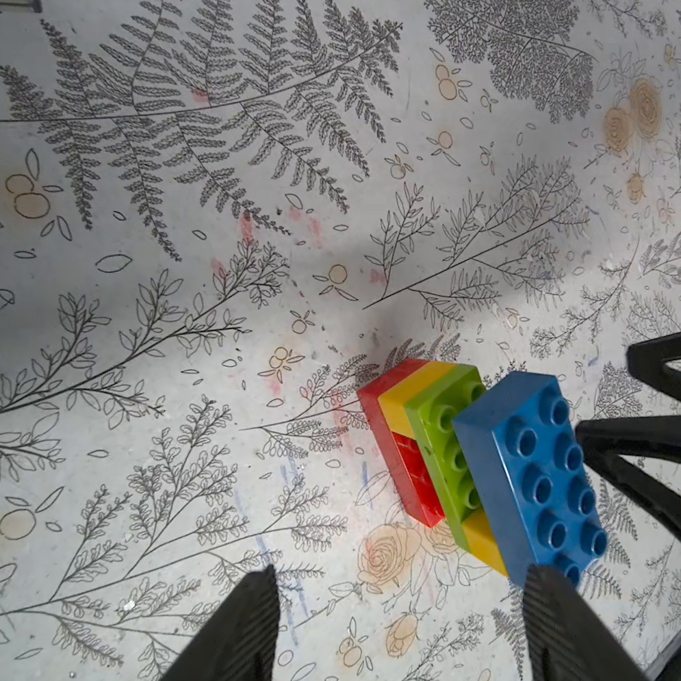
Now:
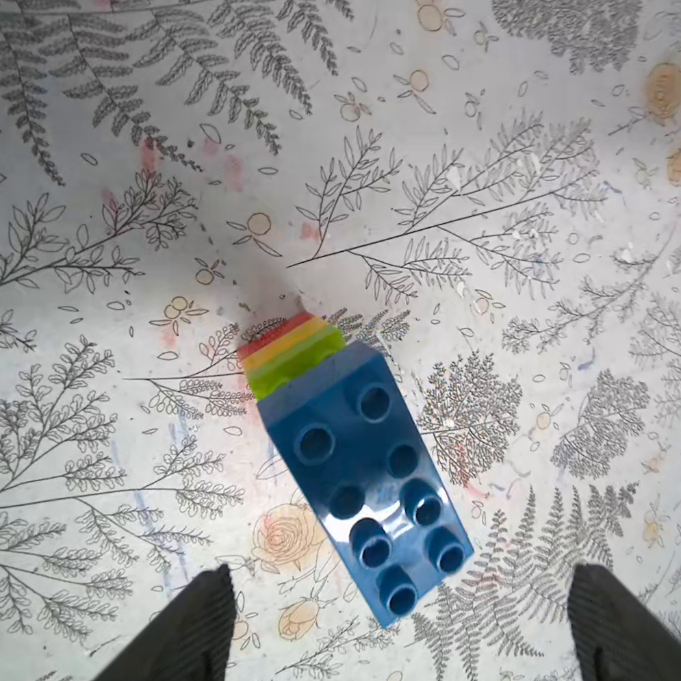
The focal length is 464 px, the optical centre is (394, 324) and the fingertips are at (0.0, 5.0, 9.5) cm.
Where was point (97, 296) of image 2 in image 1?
[213, 356]
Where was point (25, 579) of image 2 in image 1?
[167, 642]
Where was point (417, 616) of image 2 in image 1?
[496, 612]
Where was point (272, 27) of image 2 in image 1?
[333, 107]
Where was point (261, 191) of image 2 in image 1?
[337, 245]
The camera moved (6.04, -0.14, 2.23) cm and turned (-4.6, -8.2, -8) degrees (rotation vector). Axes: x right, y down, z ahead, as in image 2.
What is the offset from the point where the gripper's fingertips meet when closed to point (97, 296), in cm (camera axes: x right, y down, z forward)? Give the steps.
Same point in image 1: (213, 356)
Lens distortion: small
Corrected for the turn = (213, 356) rotated by (4.6, 8.2, 8) degrees = (286, 298)
Shift in x = 286 - 97 = 189 px
Pixels from centre = 286 - 394 = -108 px
Depth = (focal length × move right - pixels from centre × move ahead) / shift = (464 × 6.04 - (-108) × 2.23) / 189 = (2802.56 - (-240.84)) / 189 = 3043.4 / 189 = 16.1 cm
Right of the camera = (x - centre x) × depth / focal length = (97 - 394) × 16.1 / 464 = -10.3 cm
Down from the camera = (y - centre y) × depth / focal length = (296 - 324) × 16.1 / 464 = -1.0 cm
From the fingertips = (right, down, depth) - fingertips = (-10.3, -1.0, 16.1) - (0.0, 5.0, 9.5) = (-10.3, -6.0, 6.6) cm
Would the fingertips close on that exact spot? no
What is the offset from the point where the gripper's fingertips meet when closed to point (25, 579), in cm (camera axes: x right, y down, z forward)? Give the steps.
Same point in image 1: (167, 642)
Lens distortion: small
Corrected for the turn = (167, 642) rotated by (4.6, 8.2, 8) degrees = (218, 547)
Shift in x = 218 - 25 = 193 px
Pixels from centre = 218 - 394 = -176 px
Depth = (focal length × move right - pixels from centre × move ahead) / shift = (464 × 6.04 - (-176) × 2.23) / 193 = (2802.56 - (-392.48)) / 193 = 3195.04 / 193 = 16.6 cm
Right of the camera ≈ -13.3 cm
Down from the camera ≈ 8.6 cm
From the fingertips = (right, down, depth) - fingertips = (-13.3, 8.6, 16.6) - (0.0, 5.0, 9.5) = (-13.3, 3.6, 7.1) cm
Would the fingertips close on that exact spot? no
